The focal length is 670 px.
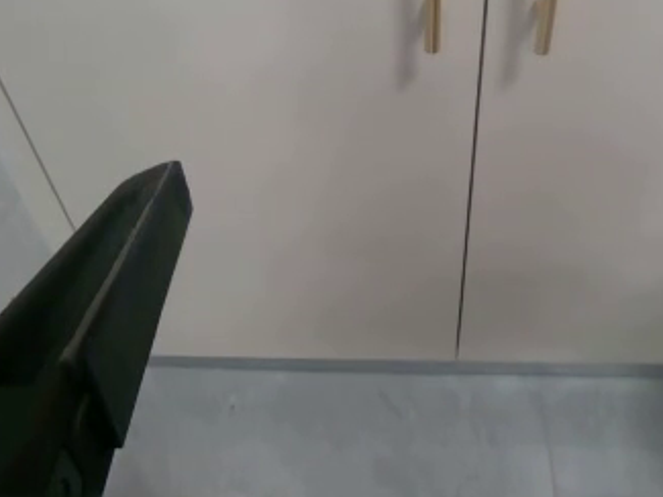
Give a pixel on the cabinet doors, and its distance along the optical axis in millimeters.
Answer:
(247, 78), 481 millimeters

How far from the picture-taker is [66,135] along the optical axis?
534 mm

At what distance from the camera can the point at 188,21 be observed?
0.45 meters

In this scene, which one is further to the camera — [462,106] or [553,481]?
[553,481]

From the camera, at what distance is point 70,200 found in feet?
1.93

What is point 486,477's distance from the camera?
757 mm

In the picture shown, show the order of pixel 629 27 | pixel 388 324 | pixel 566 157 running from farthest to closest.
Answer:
pixel 388 324 > pixel 566 157 > pixel 629 27

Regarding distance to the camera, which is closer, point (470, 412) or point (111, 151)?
point (111, 151)

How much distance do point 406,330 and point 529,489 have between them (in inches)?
9.49

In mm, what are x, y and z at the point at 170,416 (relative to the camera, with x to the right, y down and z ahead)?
(-191, 200, 830)

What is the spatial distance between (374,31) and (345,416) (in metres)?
0.51

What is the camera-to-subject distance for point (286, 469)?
2.580 ft

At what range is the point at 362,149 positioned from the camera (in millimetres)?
520

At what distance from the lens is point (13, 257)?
0.63m

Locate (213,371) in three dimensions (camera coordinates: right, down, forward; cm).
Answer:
(-14.7, 15.4, 86.8)

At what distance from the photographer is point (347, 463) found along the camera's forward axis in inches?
30.85

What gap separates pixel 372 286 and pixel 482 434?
0.27 meters

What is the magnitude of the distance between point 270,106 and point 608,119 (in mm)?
255
